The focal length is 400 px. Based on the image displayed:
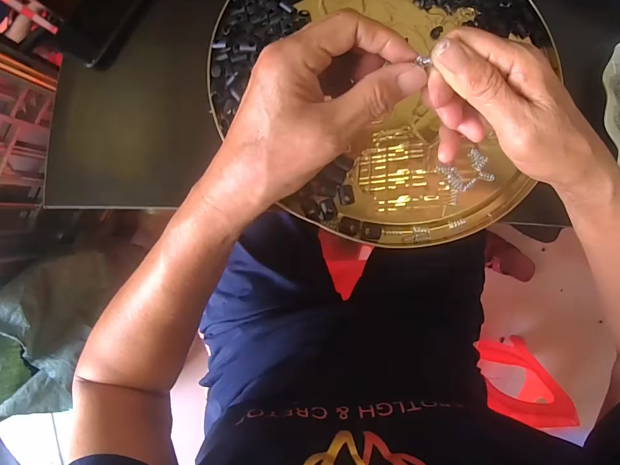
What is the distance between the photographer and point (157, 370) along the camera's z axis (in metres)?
0.277

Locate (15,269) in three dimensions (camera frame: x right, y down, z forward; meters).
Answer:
(-0.567, 0.066, 0.607)

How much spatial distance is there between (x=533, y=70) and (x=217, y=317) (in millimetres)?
421

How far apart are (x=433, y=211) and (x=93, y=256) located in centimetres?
66.3

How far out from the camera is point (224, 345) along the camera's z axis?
461mm

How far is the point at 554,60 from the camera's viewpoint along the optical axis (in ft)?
0.949

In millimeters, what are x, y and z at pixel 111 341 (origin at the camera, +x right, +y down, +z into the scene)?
(-148, 79, 259)

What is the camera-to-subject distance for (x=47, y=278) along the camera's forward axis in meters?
0.628

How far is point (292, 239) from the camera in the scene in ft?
1.549

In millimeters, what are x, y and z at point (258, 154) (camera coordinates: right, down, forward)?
(-26, -39, 196)

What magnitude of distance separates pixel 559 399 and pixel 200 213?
32.15 inches

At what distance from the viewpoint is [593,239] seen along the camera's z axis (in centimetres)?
23.1

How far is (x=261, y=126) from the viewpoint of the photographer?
19.1 centimetres

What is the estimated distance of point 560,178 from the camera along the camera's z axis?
0.608ft

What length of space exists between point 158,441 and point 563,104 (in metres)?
0.350

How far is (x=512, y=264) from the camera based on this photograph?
98.2 cm
